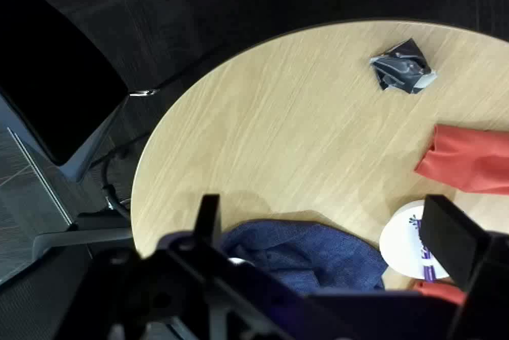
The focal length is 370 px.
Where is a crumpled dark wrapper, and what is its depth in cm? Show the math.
Location: (403, 67)
Edge pixels: (392, 48), (415, 93)
Size in the image = √((415 - 392)² + (93 - 48)²) = 51 px
True size ≈ 7.0 cm
Depth = focal length × true size / size in the image = 370 × 7.0 / 51 = 50.8 cm
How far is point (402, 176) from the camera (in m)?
0.604
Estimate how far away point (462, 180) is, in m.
0.567
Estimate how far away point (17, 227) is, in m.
1.922
